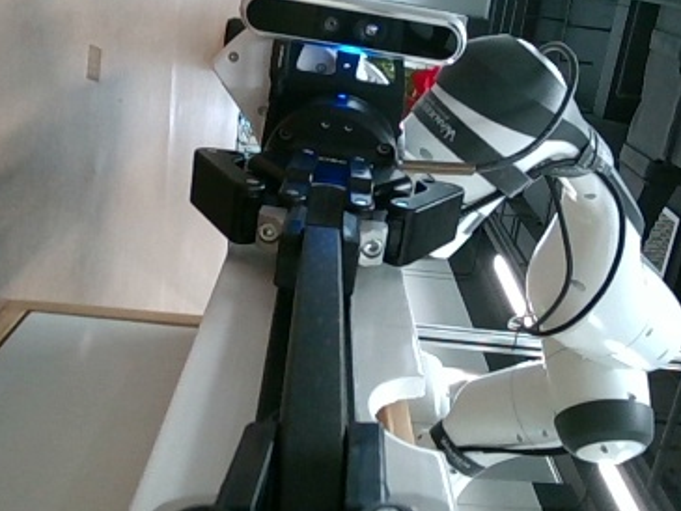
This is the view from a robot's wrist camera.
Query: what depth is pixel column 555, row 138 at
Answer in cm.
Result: approx. 52.6 cm
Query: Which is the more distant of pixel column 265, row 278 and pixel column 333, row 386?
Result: pixel column 265, row 278
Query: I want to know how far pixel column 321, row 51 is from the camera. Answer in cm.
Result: approx. 33.1 cm
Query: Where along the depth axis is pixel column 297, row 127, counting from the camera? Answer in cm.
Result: approx. 32.0 cm
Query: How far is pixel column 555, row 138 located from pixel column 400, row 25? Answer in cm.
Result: approx. 24.4 cm
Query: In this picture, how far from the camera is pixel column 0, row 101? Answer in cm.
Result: approx. 34.8 cm
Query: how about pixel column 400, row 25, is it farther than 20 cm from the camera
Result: yes
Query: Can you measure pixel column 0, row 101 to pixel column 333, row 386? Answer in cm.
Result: approx. 26.5 cm
